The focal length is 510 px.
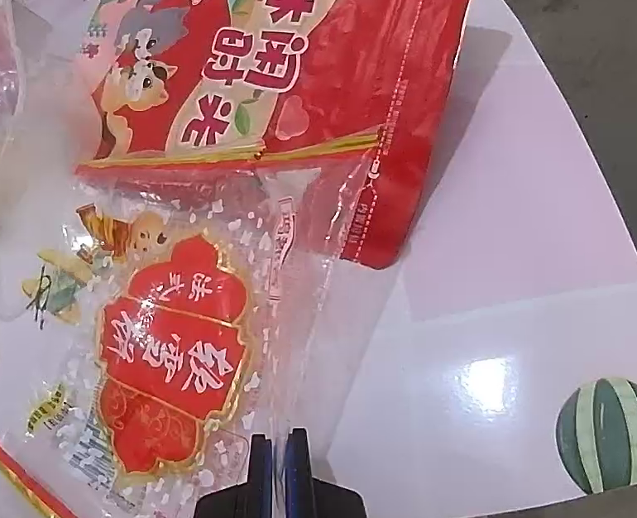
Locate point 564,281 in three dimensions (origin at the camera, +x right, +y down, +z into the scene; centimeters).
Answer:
(7.1, 0.5, 13.4)

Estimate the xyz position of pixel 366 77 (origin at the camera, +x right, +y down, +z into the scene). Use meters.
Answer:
(0.016, -0.061, 0.162)

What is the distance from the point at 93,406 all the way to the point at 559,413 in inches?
5.93

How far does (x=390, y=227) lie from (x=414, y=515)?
0.085m

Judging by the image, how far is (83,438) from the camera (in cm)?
15.9

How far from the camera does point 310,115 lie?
16.9 cm

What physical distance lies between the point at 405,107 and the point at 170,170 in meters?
0.091

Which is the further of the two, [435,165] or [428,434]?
[435,165]

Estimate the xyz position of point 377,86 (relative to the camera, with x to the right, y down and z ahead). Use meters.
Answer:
(0.020, -0.057, 0.161)

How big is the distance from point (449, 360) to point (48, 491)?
5.70 inches

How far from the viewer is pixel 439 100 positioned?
15.3 centimetres

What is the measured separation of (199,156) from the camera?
0.188 meters

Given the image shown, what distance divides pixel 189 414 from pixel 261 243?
57 mm

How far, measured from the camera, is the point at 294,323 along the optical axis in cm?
14.8

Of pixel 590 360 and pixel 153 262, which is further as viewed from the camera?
pixel 153 262

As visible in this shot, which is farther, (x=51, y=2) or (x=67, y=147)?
(x=51, y=2)

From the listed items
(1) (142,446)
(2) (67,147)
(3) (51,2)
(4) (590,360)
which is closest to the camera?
(4) (590,360)

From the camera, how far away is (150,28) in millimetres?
214

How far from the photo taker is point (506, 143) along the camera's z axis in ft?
0.537

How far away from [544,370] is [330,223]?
77 millimetres

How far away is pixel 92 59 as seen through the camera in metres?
0.238

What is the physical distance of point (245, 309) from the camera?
150mm

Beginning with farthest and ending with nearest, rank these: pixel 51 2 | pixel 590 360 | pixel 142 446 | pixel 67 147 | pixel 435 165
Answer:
pixel 51 2 > pixel 67 147 > pixel 435 165 > pixel 142 446 > pixel 590 360
